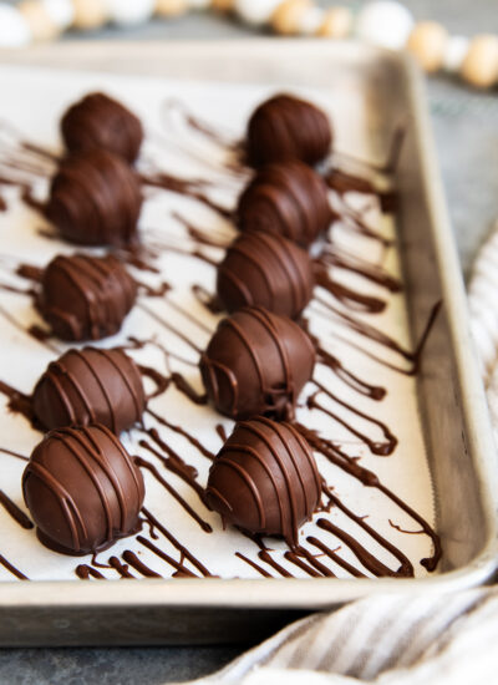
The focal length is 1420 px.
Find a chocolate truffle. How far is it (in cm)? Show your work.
Location: (82, 490)
Edge pixels: (71, 429), (93, 551)
Size in the image = √((93 - 71)² + (551 - 429)²) = 124 px
Real size ≈ 3.2 cm
Distance = focal length × real size / size in the image = 1420 × 3.2 / 124 = 36.6 cm
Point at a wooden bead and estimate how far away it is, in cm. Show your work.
Location: (428, 45)
Edge pixels: (426, 21), (431, 71)
Size in the image = √((431 - 426)² + (71 - 21)²) = 50 px
Real size ≈ 2.1 cm
Distance = focal length × real size / size in the image = 1420 × 2.1 / 50 = 59.6 cm
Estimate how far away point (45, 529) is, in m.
0.368
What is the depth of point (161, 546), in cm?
37.9
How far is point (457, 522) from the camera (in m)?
0.373
